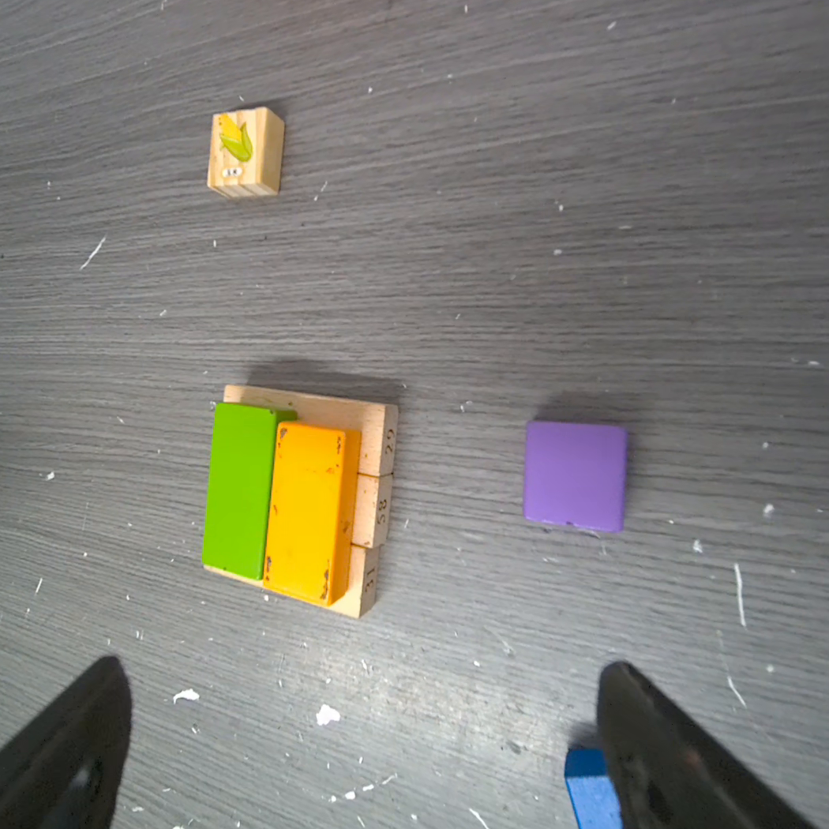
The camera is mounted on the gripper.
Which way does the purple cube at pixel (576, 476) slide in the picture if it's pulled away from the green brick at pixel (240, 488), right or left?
right

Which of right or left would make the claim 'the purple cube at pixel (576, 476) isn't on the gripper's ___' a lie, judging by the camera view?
right

